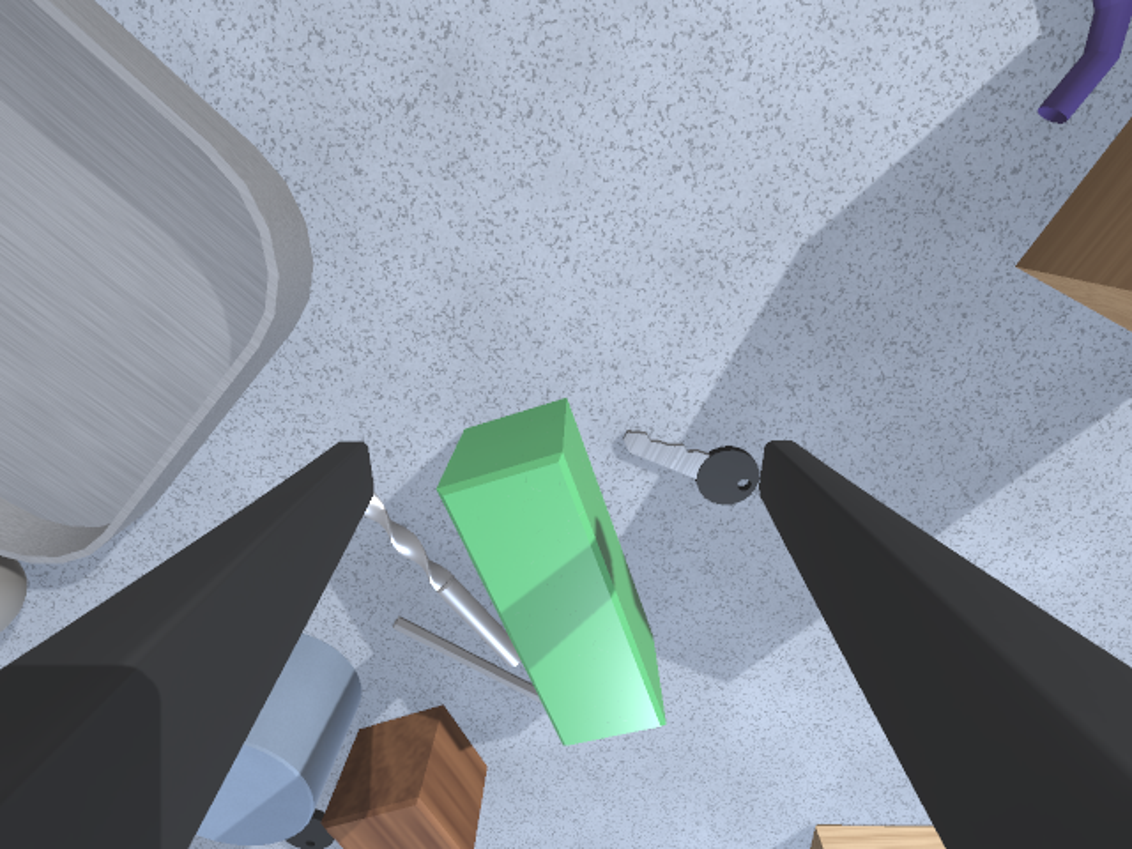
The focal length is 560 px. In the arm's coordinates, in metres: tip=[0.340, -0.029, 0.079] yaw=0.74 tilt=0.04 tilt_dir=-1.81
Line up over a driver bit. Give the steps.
Driver bit: pixel (466, 657)
Spot straight below the gripper: (571, 385)
Gap right in the picture: about -0.037 m
Gap up in the picture: about -0.099 m
Picture right, in the arm's axes = (cos(yaw), sin(yaw)) = (cos(0.74), sin(0.74)) = (0.738, 0.674)
Picture up, in the arm's axes = (-sin(yaw), cos(yaw)) = (-0.674, 0.738)
Move = gap right * picture right + gap up * picture up = -0.037 * (0.738, 0.674) + (-0.099) * (-0.674, 0.738) = (0.039, -0.098) m
New position = tip + move = (0.340, -0.029) + (0.039, -0.098) = (0.379, -0.127) m
Length of the move = sqrt(0.039^2 + (-0.098)^2) = 0.105 m
Lined up before moving (within 0.02 m)? 0.105 >= 0.02, so no
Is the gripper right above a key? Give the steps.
Key: pixel (701, 466)
Spot straight below the gripper: (571, 385)
Gap right in the picture: about 0.038 m
Gap up in the picture: about -0.024 m
Picture right, in the arm's axes = (cos(yaw), sin(yaw)) = (cos(0.74), sin(0.74)) = (0.738, 0.674)
Picture up, in the arm's axes = (-sin(yaw), cos(yaw)) = (-0.674, 0.738)
Move = gap right * picture right + gap up * picture up = 0.038 * (0.738, 0.674) + (-0.024) * (-0.674, 0.738) = (0.044, 0.008) m
New position = tip + move = (0.340, -0.029) + (0.044, 0.008) = (0.384, -0.021) m
Length of the move = sqrt(0.044^2 + 0.008^2) = 0.045 m
Lined up (within 0.02 m)? 0.045 >= 0.02, so no
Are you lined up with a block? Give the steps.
Block: pixel (556, 572)
Spot straight below the gripper: (571, 385)
Gap right in the picture: about -0.003 m
Gap up in the picture: about -0.036 m
Picture right, in the arm's axes = (cos(yaw), sin(yaw)) = (cos(0.74), sin(0.74)) = (0.738, 0.674)
Picture up, in the arm's axes = (-sin(yaw), cos(yaw)) = (-0.674, 0.738)
Move = gap right * picture right + gap up * picture up = -0.003 * (0.738, 0.674) + (-0.036) * (-0.674, 0.738) = (0.022, -0.029) m
New position = tip + move = (0.340, -0.029) + (0.022, -0.029) = (0.362, -0.058) m
Length of the move = sqrt(0.022^2 + (-0.029)^2) = 0.036 m
Lined up (within 0.02 m)? 0.036 >= 0.02, so no
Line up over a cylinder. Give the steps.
Cylinder: pixel (287, 750)
Spot straight below the gripper: (571, 385)
Gap right in the picture: about -0.082 m
Gap up in the picture: about -0.101 m
Picture right, in the arm's axes = (cos(yaw), sin(yaw)) = (cos(0.74), sin(0.74)) = (0.738, 0.674)
Picture up, in the arm's axes = (-sin(yaw), cos(yaw)) = (-0.674, 0.738)
Move = gap right * picture right + gap up * picture up = -0.082 * (0.738, 0.674) + (-0.101) * (-0.674, 0.738) = (0.008, -0.130) m
New position = tip + move = (0.340, -0.029) + (0.008, -0.130) = (0.348, -0.159) m
Length of the move = sqrt(0.008^2 + (-0.130)^2) = 0.130 m
Lined up before moving (within 0.02 m)? 0.130 >= 0.02, so no
